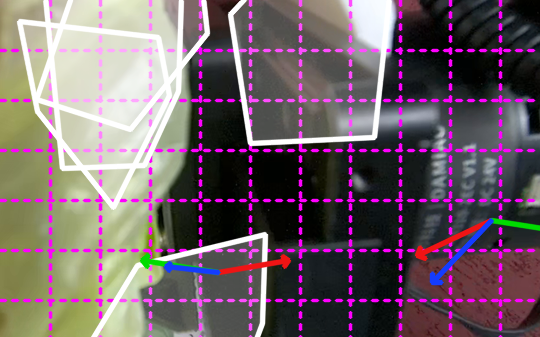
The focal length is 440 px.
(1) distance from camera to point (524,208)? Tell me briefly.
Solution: About 9.2 cm from the camera.
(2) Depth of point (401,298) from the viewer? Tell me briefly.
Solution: It's about 6.7 cm away.
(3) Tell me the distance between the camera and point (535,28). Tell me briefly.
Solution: The depth is 8.4 cm.
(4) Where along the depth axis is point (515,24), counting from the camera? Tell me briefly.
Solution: 8.4 cm from the camera.
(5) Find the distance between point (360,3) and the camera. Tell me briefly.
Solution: Depth: 7.3 cm.
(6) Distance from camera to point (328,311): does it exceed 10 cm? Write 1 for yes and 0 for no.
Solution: 0
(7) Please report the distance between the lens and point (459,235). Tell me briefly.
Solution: It's 9.3 cm away.
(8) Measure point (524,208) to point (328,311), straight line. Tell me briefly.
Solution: About 4.8 cm apart.
